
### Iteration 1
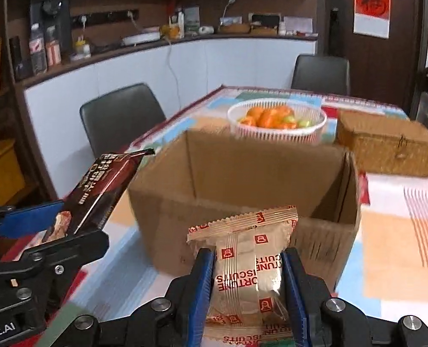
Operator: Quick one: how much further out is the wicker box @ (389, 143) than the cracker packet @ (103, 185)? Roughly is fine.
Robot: Roughly 13 inches
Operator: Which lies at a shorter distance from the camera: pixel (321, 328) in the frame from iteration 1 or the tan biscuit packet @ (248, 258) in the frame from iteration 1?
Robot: Pixel (321, 328) in the frame from iteration 1

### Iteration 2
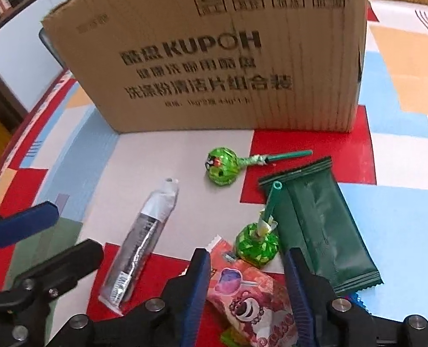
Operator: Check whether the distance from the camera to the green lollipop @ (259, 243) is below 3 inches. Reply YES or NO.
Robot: NO
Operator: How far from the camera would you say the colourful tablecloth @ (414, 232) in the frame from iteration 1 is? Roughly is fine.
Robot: Roughly 14 inches
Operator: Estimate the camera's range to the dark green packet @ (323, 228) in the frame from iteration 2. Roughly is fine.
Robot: Roughly 6 inches
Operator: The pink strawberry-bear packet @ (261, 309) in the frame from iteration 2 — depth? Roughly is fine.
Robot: Roughly 4 inches
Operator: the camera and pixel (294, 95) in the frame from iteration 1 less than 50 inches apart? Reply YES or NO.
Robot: YES
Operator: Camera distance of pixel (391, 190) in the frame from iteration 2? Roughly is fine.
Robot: Roughly 6 inches
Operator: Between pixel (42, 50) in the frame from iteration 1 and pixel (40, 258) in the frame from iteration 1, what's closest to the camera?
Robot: Pixel (40, 258) in the frame from iteration 1
